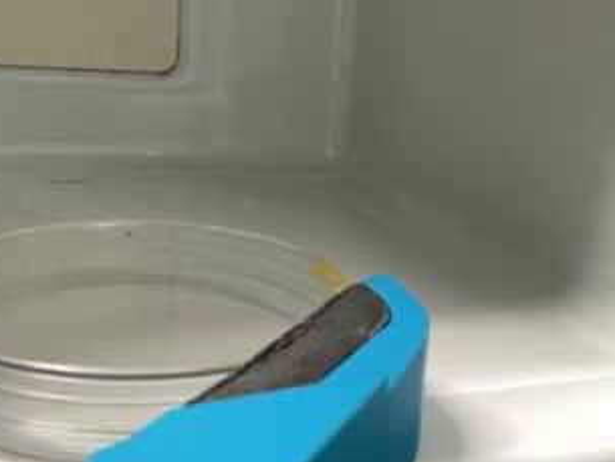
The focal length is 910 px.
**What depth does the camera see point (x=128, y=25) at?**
approx. 14.8 in

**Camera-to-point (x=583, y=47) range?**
approx. 9.8 in

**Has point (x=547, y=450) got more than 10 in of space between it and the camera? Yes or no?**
no

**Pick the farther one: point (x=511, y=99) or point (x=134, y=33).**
point (x=134, y=33)

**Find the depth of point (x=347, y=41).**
approx. 15.7 in

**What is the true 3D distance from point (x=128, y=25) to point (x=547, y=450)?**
approx. 10.6 in

